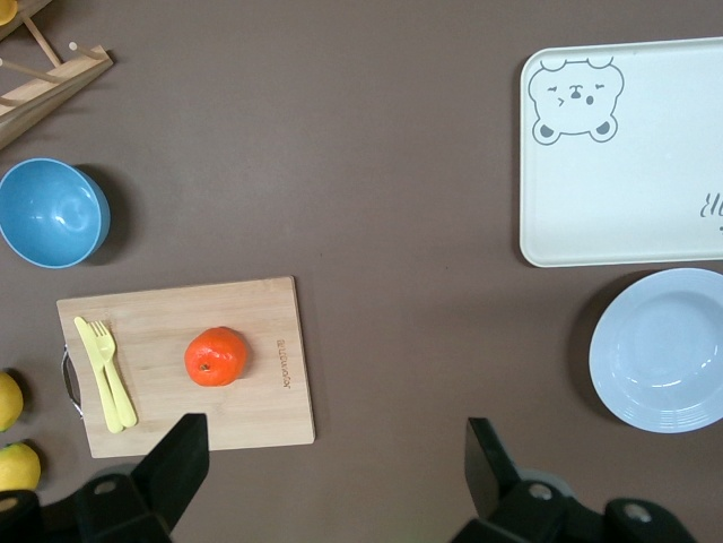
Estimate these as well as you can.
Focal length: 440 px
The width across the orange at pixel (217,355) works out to 75 mm.
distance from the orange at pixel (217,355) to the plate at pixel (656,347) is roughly 574 mm
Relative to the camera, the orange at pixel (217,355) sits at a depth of 540 mm.
